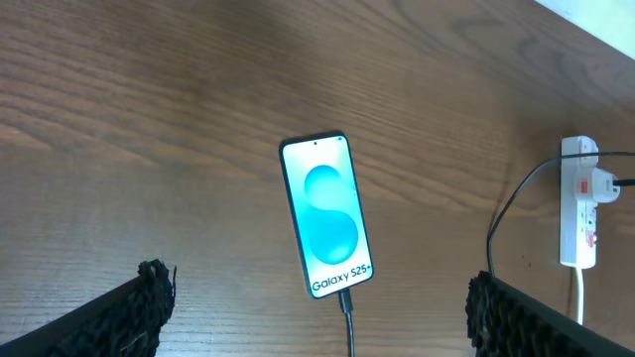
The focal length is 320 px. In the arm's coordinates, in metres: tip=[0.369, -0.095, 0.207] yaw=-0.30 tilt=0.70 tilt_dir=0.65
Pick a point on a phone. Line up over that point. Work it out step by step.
Phone: pixel (316, 159)
Where the gripper would land: (212, 236)
Error right in the image ≈ 0.094 m
Error up in the image ≈ 0.075 m
Image right, in the arm's axes = (cos(yaw), sin(yaw)) = (cos(-0.30), sin(-0.30)) = (0.955, -0.296)
Image up, in the arm's axes = (-sin(yaw), cos(yaw)) = (0.296, 0.955)
Move = error right * image right + error up * image up = 0.094 * (0.955, -0.296) + 0.075 * (0.296, 0.955) = (0.112, 0.044) m
Goal = tip + move = (0.369, -0.095) + (0.112, 0.044) = (0.481, -0.051) m
Distance to move = sqrt(0.112^2 + 0.044^2) = 0.120 m
Lined up before the move (within 0.02 m)? 0.120 >= 0.02, so no
